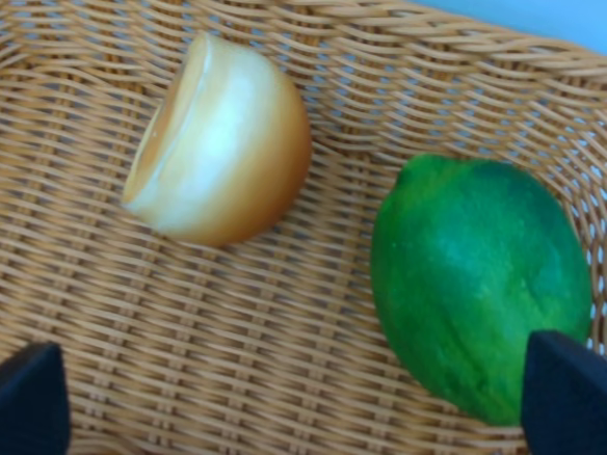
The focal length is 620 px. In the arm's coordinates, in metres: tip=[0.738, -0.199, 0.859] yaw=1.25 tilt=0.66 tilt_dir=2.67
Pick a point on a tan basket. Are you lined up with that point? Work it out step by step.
Tan basket: at (245, 348)
Spot straight below the gripper: (251, 375)
Offset right in the picture: about -0.002 m
Offset up in the picture: about 0.009 m
Picture right, in the arm's axes = (cos(yaw), sin(yaw)) = (cos(1.25), sin(1.25)) = (0.315, 0.949)
Picture up, in the arm's axes = (-sin(yaw), cos(yaw)) = (-0.949, 0.315)
Move = offset right * picture right + offset up * picture up = -0.002 * (0.315, 0.949) + 0.009 * (-0.949, 0.315) = (-0.009, 0.001) m
Target = tip + move = (0.738, -0.199) + (-0.009, 0.001) = (0.729, -0.198) m
Distance to move = sqrt((-0.009)^2 + 0.001^2) = 0.009 m
Lined up (within 0.02 m)? 0.009 < 0.02, so yes
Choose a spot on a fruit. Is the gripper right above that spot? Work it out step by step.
Fruit: at (478, 263)
Spot straight below the gripper: (251, 375)
Offset right in the picture: about 0.061 m
Offset up in the picture: about 0.030 m
Picture right, in the arm's axes = (cos(yaw), sin(yaw)) = (cos(1.25), sin(1.25)) = (0.315, 0.949)
Picture up, in the arm's axes = (-sin(yaw), cos(yaw)) = (-0.949, 0.315)
Move = offset right * picture right + offset up * picture up = 0.061 * (0.315, 0.949) + 0.030 * (-0.949, 0.315) = (-0.009, 0.067) m
Target = tip + move = (0.738, -0.199) + (-0.009, 0.067) = (0.729, -0.132) m
Distance to move = sqrt((-0.009)^2 + 0.067^2) = 0.068 m
Lined up (within 0.02 m)? 0.068 >= 0.02, so no
